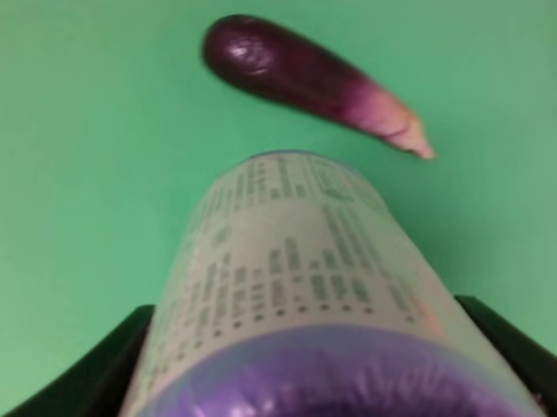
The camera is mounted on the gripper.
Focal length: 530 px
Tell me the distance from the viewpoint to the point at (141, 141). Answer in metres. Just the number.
0.331
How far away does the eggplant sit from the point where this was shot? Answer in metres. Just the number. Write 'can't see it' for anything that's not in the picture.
0.319
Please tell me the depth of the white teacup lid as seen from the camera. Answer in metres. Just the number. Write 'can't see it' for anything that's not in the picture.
can't see it
